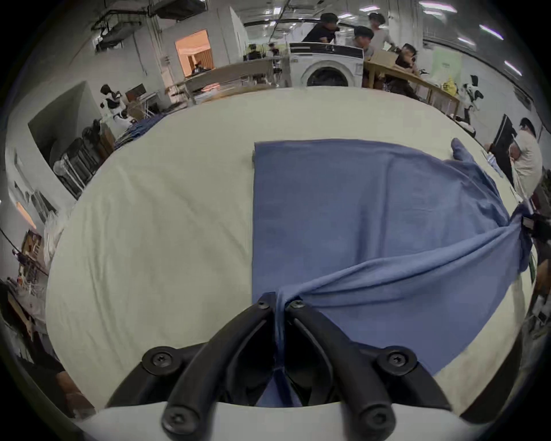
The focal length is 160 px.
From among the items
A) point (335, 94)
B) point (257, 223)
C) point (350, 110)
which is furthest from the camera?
point (335, 94)

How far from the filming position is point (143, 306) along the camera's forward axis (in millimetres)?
130

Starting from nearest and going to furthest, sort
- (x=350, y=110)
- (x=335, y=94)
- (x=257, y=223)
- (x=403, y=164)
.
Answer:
(x=257, y=223) → (x=403, y=164) → (x=350, y=110) → (x=335, y=94)

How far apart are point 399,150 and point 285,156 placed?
0.219m

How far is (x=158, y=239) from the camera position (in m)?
0.181

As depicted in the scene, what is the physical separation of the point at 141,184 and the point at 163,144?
18.5 cm

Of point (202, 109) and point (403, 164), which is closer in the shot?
point (403, 164)

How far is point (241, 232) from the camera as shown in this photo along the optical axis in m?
0.175

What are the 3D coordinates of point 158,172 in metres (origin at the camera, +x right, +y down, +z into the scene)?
(-0.247, -0.103, 0.276)

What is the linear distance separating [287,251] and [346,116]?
1.305 feet

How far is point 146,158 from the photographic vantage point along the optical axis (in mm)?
335

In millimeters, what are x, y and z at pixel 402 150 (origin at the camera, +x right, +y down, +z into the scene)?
(241, -135, 230)

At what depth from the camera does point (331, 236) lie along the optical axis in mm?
167

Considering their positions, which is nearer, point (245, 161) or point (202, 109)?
point (245, 161)

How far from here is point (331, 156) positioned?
0.213 metres

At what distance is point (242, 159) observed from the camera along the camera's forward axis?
25.5cm

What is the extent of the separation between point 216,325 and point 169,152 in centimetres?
39.1

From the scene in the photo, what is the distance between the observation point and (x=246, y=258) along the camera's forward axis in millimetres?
158

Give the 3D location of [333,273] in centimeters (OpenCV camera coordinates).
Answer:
(5.6, 5.1, 14.7)

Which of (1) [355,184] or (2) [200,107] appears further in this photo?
(2) [200,107]

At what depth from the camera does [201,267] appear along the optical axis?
6.12 inches

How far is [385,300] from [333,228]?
9.9 cm

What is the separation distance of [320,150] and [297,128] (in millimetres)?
127
